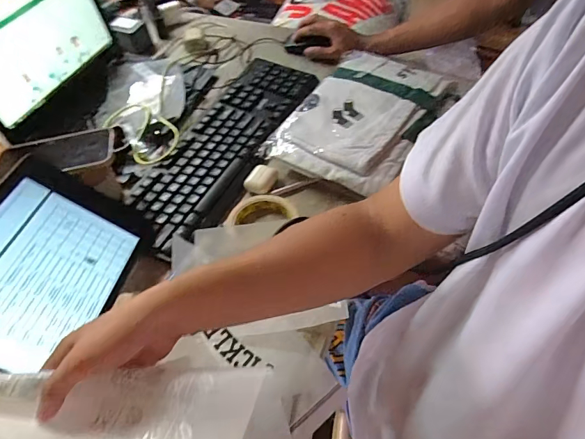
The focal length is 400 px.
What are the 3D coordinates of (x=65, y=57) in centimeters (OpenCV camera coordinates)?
(-41.6, -29.7, 73.6)

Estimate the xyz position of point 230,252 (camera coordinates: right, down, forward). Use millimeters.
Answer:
(-81, 42, 522)

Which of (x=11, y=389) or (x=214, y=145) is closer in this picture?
(x=11, y=389)

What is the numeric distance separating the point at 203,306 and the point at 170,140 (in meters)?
0.412

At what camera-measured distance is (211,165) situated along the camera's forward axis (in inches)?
24.06

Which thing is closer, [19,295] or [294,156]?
[19,295]

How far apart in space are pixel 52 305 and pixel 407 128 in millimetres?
504

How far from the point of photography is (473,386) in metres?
0.282

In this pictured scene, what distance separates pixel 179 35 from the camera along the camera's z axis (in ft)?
2.940

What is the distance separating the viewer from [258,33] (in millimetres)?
891

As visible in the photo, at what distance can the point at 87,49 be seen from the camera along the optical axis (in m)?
0.780

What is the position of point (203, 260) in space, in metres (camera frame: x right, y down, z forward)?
(-0.113, 0.052, 0.516)

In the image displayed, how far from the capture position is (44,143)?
1.768ft

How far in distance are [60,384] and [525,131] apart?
36.3 cm

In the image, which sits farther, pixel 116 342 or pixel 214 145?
pixel 214 145

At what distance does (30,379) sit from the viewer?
0.327 meters

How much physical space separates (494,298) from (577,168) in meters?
0.099

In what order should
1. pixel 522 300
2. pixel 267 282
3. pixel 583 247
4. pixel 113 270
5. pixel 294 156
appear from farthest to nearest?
pixel 294 156 > pixel 113 270 > pixel 267 282 > pixel 522 300 > pixel 583 247

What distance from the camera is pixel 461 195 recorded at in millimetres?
294

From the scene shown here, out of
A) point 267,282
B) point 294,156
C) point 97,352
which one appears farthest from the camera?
point 294,156

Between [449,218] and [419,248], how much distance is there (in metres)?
0.070

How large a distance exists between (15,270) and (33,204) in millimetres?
78

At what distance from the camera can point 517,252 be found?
25.4 centimetres
